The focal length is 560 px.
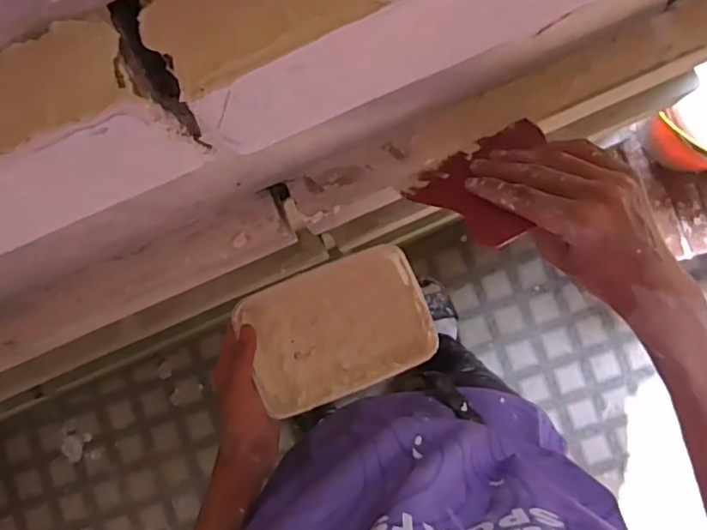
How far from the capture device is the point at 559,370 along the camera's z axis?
1.53 meters

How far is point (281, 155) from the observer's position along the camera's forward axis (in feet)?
1.35

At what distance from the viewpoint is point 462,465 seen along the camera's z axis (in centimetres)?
45.9

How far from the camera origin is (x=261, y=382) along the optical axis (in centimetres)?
51.1

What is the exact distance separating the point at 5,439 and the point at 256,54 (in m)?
1.69

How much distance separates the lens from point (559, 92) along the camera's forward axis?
0.45 meters

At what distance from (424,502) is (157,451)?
1.30m

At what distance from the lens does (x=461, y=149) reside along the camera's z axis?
17.75 inches

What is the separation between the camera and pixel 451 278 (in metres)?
1.55

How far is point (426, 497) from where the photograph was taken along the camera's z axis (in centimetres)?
40.0

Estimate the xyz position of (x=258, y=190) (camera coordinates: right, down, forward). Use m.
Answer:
(-0.077, -0.061, 0.459)

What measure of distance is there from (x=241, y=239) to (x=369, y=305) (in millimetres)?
142

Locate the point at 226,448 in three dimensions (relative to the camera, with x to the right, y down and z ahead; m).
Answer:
(-0.109, 0.158, 0.485)

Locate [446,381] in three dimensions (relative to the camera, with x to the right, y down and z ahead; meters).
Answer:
(0.107, 0.134, 0.648)

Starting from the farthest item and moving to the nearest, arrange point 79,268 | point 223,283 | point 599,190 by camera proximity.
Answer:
point 223,283, point 79,268, point 599,190

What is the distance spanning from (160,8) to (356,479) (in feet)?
1.25

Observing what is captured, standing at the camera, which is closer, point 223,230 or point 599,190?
point 599,190

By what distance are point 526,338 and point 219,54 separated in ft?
4.87

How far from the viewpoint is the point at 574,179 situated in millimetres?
364

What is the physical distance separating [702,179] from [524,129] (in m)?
0.89

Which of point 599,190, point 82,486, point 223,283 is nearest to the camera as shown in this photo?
point 599,190

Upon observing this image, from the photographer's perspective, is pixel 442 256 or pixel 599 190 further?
pixel 442 256

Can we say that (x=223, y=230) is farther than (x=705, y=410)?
Yes
